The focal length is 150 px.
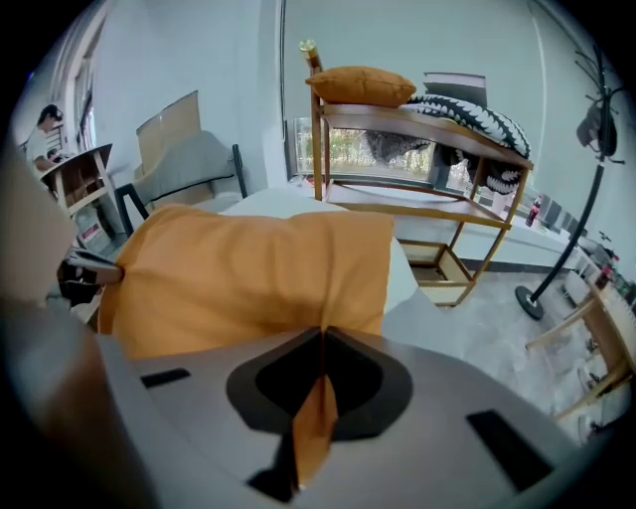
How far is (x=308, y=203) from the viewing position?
0.33m

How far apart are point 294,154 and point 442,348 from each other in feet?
3.41

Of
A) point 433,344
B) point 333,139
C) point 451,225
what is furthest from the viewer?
point 333,139

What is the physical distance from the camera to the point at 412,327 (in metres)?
0.24

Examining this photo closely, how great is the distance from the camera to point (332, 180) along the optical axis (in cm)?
55.7

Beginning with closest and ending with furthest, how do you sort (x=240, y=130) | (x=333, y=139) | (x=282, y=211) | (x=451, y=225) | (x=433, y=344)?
(x=433, y=344) < (x=282, y=211) < (x=240, y=130) < (x=451, y=225) < (x=333, y=139)

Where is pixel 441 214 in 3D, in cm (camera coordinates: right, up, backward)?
(31.4, 10.7, -33.0)

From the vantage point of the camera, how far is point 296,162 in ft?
2.71

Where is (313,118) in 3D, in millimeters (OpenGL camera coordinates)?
(-21, 295, -259)

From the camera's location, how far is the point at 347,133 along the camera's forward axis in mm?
696

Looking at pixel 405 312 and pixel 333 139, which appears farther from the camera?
pixel 333 139

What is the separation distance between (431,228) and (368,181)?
0.41 m

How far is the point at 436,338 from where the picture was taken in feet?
0.71

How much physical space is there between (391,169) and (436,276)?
2.211ft

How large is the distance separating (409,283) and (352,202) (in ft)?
0.79

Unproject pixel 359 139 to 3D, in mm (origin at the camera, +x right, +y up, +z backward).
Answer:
(202, 643, -706)

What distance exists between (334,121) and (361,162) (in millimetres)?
574

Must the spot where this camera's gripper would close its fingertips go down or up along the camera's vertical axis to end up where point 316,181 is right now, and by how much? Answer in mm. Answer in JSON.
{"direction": "up", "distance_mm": 235}

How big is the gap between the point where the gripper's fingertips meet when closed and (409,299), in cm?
24.3

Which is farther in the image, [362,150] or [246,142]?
[362,150]

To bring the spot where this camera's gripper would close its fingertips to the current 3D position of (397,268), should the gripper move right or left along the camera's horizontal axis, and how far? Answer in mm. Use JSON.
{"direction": "right", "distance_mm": 158}

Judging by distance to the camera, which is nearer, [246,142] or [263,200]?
[263,200]

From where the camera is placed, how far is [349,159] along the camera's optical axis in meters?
0.79

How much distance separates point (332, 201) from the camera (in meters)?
0.38

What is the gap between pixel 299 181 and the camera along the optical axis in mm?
768

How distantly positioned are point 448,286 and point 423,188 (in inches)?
16.88

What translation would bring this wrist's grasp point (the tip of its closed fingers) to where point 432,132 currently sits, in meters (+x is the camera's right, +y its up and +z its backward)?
(0.290, 0.368, -0.164)
